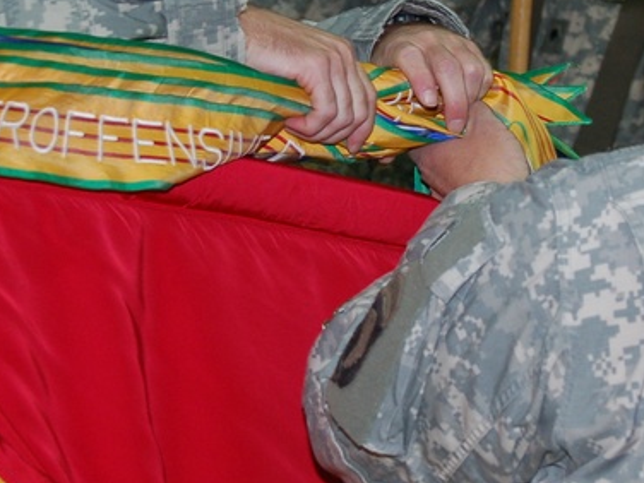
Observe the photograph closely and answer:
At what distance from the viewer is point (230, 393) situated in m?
1.69

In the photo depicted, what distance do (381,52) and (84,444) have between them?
47 cm

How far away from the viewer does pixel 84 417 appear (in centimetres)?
165

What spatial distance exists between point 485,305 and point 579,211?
0.29ft

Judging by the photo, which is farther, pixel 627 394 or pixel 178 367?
pixel 178 367

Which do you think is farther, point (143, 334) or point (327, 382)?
point (143, 334)

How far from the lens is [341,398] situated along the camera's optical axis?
129 cm

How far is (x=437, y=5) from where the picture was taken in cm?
179

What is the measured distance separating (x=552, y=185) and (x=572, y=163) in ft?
0.14

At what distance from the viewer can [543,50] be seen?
3455 mm

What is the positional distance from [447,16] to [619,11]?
160 cm

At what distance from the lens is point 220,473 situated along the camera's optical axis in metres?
1.69

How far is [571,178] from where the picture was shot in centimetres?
122

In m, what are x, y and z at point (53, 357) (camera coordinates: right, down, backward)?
(-0.24, 0.10, -1.64)

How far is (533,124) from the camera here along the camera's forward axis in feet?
5.96

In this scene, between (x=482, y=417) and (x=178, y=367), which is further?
(x=178, y=367)

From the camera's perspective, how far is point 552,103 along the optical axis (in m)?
1.86

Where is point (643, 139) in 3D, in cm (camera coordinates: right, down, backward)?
(59, -19, -330)

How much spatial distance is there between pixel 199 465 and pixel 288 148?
31 centimetres

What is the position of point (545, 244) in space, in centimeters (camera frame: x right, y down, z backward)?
(15, 0, -120)

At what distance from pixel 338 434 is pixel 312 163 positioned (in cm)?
145
